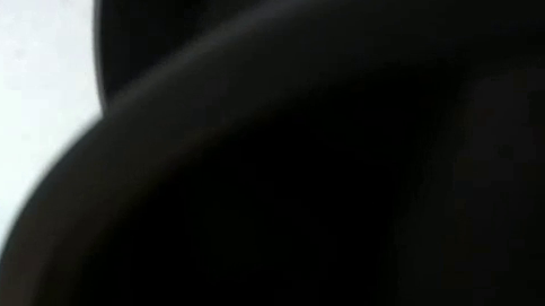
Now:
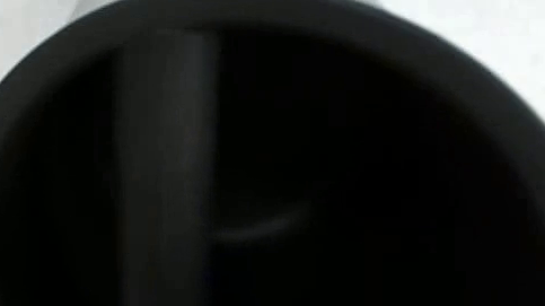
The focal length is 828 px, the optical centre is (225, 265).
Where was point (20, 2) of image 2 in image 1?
out of view
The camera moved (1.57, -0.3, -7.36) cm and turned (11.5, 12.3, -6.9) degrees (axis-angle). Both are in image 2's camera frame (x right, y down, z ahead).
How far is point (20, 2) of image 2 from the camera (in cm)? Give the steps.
Match in image 1: out of view, so can't triangulate
Depth ≈ 33.1 cm
